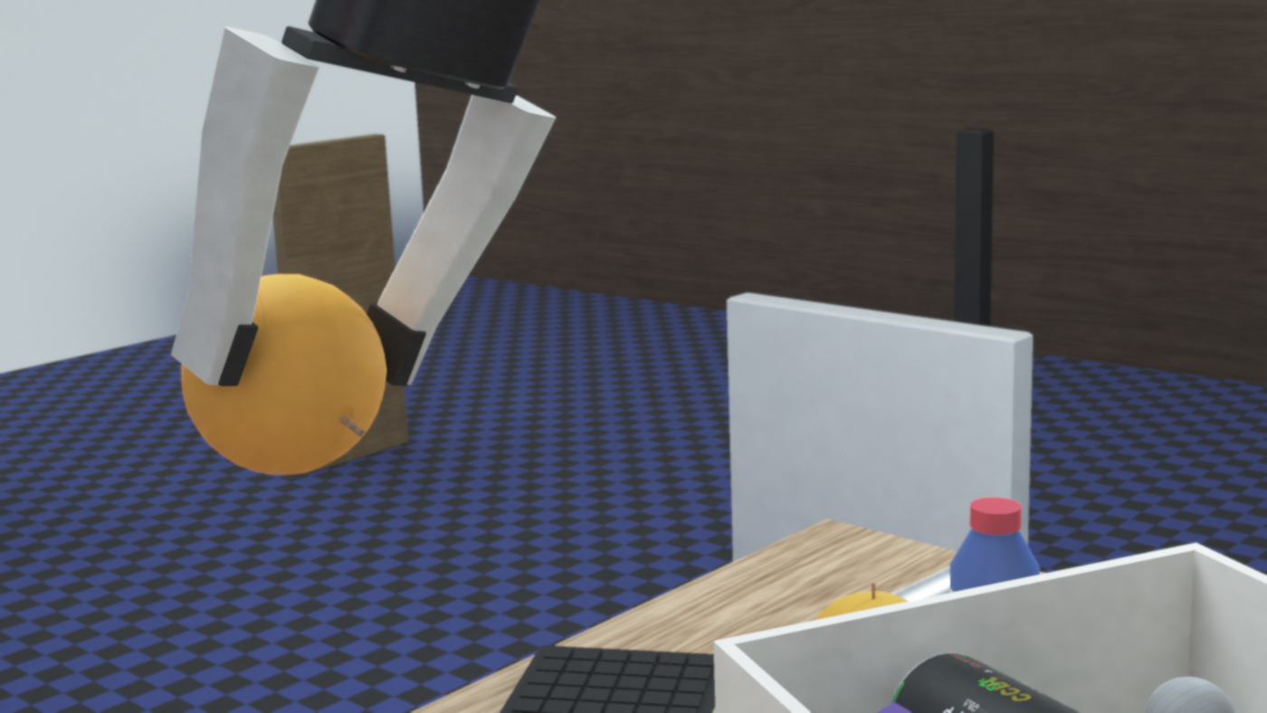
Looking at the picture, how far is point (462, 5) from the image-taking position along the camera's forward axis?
0.494 meters

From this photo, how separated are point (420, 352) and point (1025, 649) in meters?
0.442

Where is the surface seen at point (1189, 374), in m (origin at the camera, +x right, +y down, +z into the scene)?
(1.529, 0.049, 4.367)

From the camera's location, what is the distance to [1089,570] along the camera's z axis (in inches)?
34.18

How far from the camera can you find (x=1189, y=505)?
3.360m

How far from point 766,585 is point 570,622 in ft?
5.756

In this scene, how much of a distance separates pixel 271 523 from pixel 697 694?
2.638m

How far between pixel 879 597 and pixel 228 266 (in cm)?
56.6

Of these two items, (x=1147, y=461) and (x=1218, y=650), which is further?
(x=1147, y=461)

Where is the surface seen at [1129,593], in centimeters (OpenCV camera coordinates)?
(27.5, 13.1, 88.1)

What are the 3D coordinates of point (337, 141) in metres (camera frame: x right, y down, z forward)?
(-0.695, -0.504, 3.725)

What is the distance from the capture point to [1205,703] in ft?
2.459

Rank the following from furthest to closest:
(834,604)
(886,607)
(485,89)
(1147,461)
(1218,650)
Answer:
(1147,461), (834,604), (1218,650), (886,607), (485,89)

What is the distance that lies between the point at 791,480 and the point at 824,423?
0.354 feet

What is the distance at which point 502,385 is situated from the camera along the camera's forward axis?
14.888 ft

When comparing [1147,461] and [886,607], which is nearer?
[886,607]

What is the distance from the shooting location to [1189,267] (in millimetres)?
4304

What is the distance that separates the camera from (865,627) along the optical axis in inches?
32.29

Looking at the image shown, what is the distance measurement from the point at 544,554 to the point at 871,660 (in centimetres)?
243.1

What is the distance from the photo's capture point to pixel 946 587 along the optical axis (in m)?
1.103

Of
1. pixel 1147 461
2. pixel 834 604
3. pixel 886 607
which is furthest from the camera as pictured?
pixel 1147 461

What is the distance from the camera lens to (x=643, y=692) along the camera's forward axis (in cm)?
98.1

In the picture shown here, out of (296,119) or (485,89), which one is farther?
(485,89)
